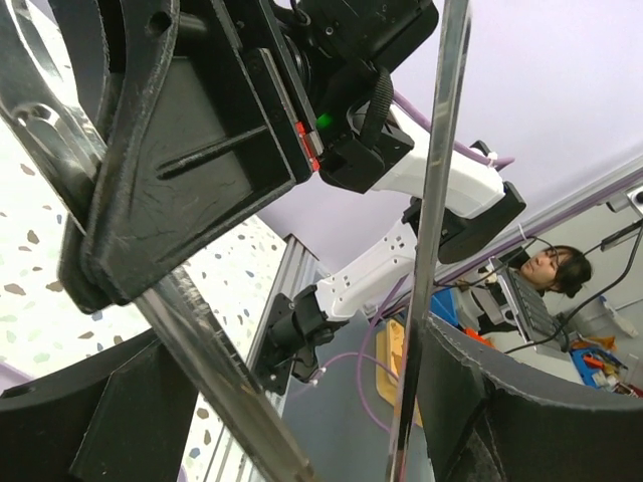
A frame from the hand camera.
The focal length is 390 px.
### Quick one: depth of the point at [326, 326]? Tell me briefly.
Seen from the camera, the point at [326, 326] lies at a depth of 60.5 centimeters.

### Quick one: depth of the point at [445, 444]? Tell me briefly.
Seen from the camera, the point at [445, 444] lies at a depth of 9.9 centimeters.

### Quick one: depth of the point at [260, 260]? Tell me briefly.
Seen from the camera, the point at [260, 260] lies at a depth of 79.6 centimeters.

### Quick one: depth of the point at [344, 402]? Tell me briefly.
Seen from the camera, the point at [344, 402] lies at a depth of 74.8 centimeters.

